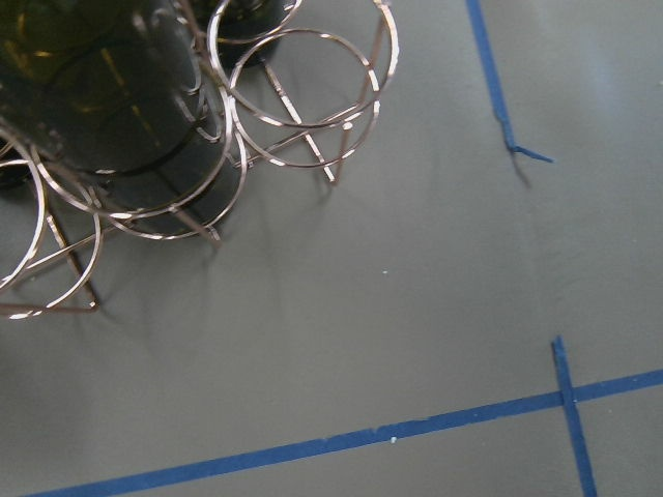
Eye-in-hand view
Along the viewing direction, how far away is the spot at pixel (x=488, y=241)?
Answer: Depth: 13.3 in.
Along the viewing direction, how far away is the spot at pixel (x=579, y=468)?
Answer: Depth: 12.5 in.
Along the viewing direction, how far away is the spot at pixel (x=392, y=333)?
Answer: Depth: 12.7 in.
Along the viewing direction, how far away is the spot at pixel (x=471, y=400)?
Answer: Depth: 12.6 in.
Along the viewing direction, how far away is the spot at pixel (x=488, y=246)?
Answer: Depth: 13.2 in.
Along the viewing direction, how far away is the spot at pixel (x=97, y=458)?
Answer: Depth: 11.7 in.
